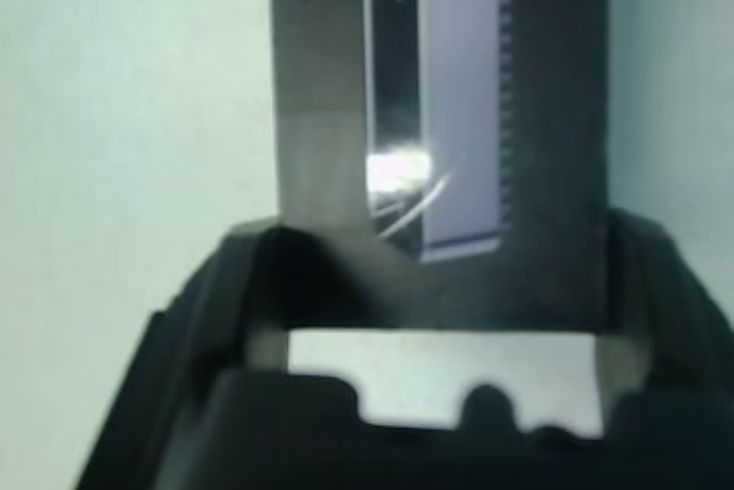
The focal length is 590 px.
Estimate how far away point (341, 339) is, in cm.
16.6
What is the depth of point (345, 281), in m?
0.11
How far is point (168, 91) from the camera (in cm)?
16.0
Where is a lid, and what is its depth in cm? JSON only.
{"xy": [436, 13], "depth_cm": 9.9}
